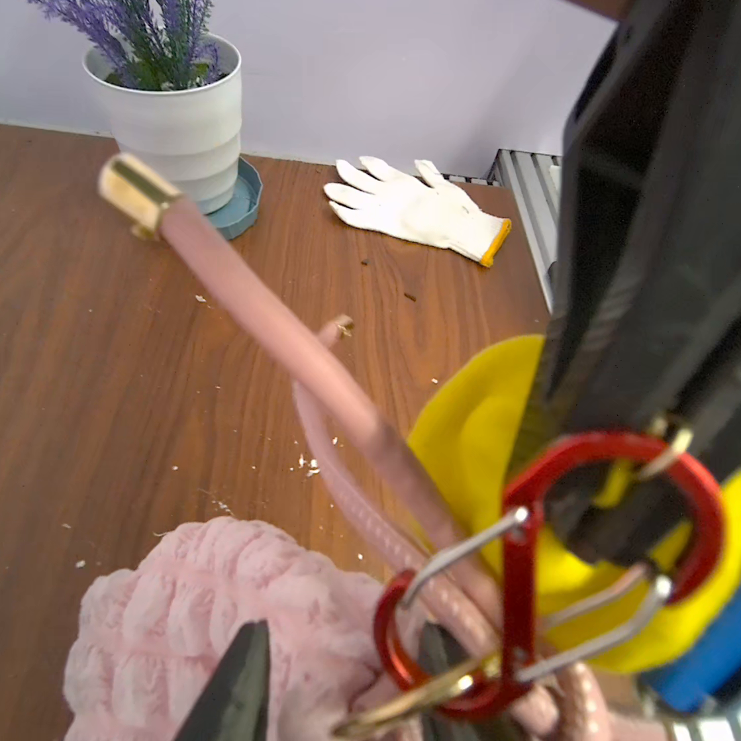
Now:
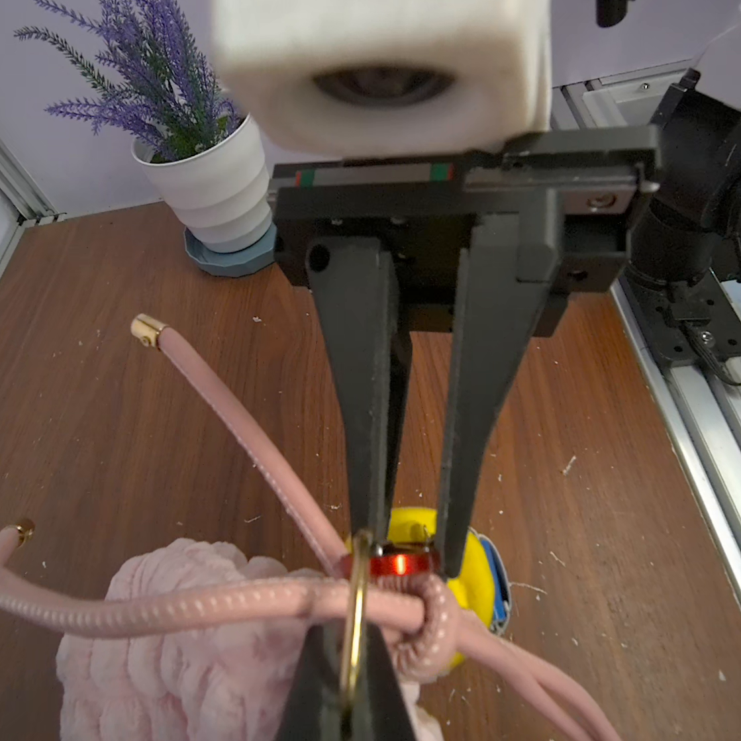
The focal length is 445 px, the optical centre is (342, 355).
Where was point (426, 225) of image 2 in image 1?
moved
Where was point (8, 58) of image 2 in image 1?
out of view
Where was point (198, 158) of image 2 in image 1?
[167, 96]
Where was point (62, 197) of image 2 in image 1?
out of view
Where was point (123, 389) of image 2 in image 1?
[13, 343]
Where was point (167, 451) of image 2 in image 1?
[62, 432]
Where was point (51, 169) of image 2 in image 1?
out of view
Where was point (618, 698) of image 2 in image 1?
out of view
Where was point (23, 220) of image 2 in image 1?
out of view
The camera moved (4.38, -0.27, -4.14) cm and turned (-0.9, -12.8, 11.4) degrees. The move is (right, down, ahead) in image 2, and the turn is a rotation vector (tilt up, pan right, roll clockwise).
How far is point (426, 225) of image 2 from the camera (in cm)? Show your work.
In image 1: it moved, so can't triangulate
Estimated depth ≈ 11.6 cm
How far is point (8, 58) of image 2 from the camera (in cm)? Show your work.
In image 1: out of view, so can't triangulate
Estimated depth ≈ 53.5 cm
